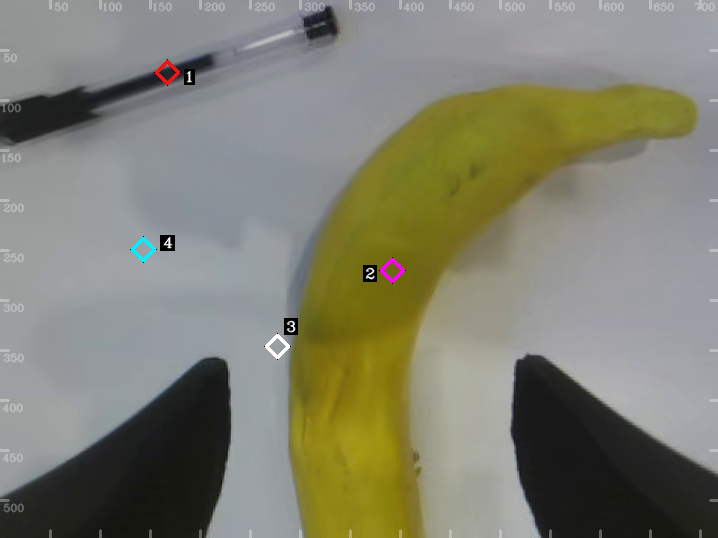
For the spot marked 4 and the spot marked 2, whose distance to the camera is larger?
the spot marked 4
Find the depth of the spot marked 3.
approximately 183 mm
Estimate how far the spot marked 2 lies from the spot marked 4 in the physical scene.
approximately 95 mm
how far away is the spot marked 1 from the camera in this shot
approximately 175 mm
